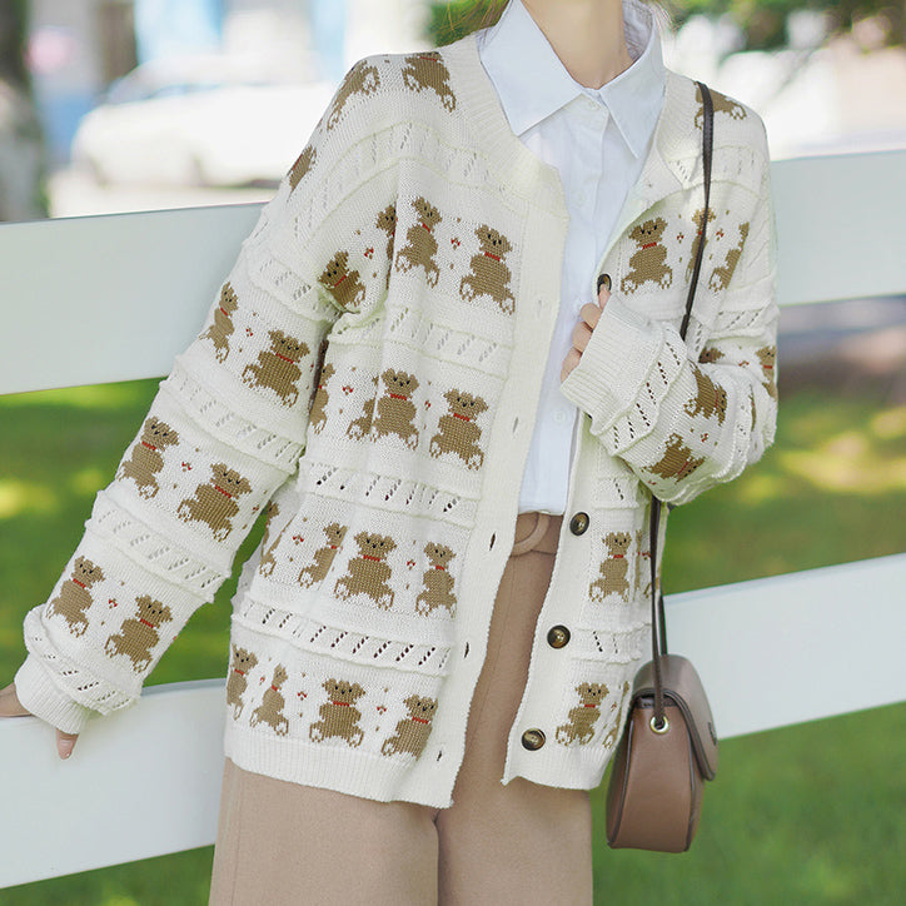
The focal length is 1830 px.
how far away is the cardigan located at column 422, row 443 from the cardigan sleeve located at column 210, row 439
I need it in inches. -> Estimated: 6.9 in.
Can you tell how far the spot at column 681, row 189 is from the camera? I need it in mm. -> Somewhere near 1558 mm.
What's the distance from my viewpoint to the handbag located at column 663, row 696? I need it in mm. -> Its depth is about 1653 mm.
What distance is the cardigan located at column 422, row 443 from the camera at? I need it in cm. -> Approximately 150.1 cm.
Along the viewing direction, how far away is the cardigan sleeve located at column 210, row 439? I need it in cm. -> 151.4 cm from the camera.
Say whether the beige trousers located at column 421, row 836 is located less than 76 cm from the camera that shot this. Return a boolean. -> false
